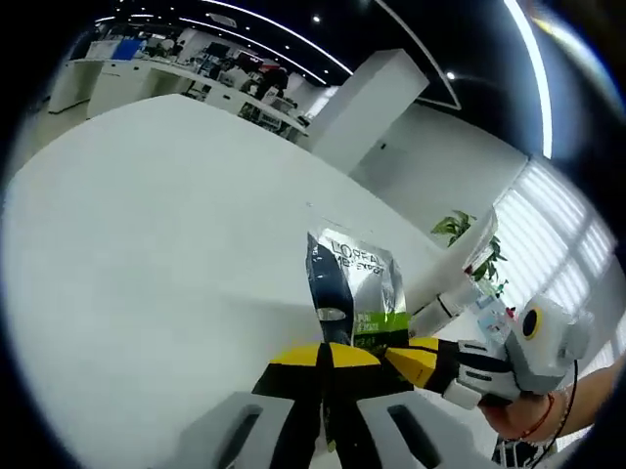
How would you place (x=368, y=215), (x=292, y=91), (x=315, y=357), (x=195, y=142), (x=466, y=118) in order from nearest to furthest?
(x=315, y=357)
(x=195, y=142)
(x=368, y=215)
(x=466, y=118)
(x=292, y=91)

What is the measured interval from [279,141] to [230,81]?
8.703 ft

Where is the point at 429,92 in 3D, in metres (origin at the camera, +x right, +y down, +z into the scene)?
(1.690, -2.448, 2.229)

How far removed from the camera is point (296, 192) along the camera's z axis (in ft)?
1.30

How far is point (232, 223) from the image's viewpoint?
21.0 centimetres

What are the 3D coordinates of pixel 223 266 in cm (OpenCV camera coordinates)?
(-8.4, 1.6, 16.2)

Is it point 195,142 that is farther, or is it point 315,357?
point 195,142

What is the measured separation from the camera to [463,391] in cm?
9.6

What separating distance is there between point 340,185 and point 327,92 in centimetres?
522.5

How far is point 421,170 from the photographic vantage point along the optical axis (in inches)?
99.54

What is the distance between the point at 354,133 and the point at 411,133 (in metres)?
1.16

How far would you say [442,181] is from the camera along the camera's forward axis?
2.26 meters

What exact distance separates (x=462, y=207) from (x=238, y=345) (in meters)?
2.62

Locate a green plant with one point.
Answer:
(460, 230)

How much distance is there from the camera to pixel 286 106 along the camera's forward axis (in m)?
2.63

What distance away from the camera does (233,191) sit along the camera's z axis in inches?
9.95

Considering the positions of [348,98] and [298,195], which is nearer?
[298,195]

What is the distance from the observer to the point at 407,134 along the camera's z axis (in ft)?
9.18
